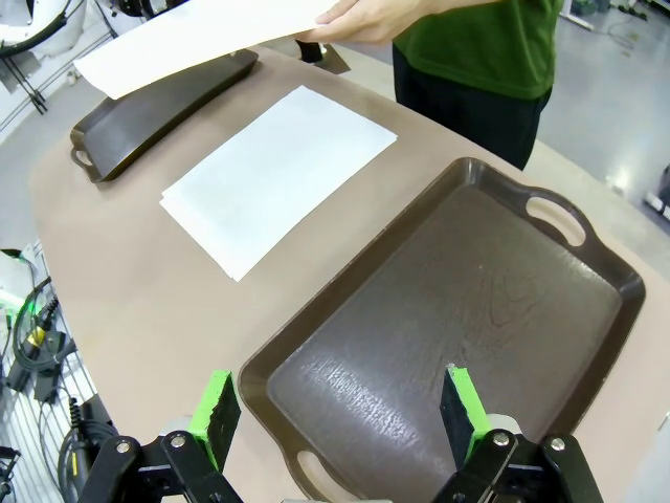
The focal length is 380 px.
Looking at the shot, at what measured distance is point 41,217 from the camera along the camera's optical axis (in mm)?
591

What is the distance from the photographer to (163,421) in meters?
0.38

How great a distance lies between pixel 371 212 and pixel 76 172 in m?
0.61

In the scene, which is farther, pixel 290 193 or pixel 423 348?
pixel 290 193

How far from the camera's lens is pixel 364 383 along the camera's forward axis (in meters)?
0.36

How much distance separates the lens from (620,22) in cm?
202.4

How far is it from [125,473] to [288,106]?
597 millimetres

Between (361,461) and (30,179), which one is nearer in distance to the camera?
(361,461)

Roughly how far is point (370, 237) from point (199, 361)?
24.7cm

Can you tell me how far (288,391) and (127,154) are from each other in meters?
0.53

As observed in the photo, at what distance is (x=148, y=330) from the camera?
43.5 centimetres

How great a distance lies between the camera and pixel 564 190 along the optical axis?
4.602ft

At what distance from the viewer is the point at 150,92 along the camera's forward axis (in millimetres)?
697

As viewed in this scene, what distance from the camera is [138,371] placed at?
411 millimetres

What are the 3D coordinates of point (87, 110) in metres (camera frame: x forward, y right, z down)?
(2.623, -2.197, -1.345)

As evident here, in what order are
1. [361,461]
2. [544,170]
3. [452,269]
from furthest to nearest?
[544,170], [452,269], [361,461]

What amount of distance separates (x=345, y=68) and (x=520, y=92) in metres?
1.67

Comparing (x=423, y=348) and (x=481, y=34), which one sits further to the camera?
(x=481, y=34)

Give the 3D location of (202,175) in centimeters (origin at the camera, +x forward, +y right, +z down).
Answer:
(54.3, -20.5, -13.4)

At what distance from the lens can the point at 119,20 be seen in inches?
116.47

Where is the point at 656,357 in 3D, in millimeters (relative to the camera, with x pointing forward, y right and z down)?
(313, 369, 109)

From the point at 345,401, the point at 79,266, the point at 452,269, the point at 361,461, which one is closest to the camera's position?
the point at 361,461

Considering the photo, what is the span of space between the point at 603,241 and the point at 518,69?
0.34 metres
